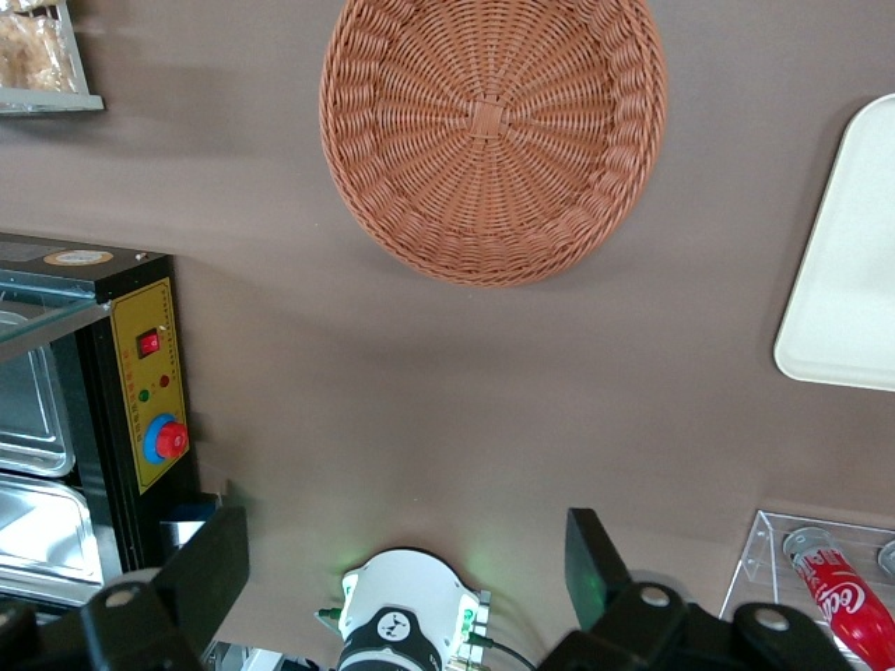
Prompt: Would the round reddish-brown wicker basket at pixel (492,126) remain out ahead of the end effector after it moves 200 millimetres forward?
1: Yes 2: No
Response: 1

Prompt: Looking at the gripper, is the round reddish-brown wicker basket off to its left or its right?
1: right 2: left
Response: 1

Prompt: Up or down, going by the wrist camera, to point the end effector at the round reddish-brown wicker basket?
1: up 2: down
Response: 1

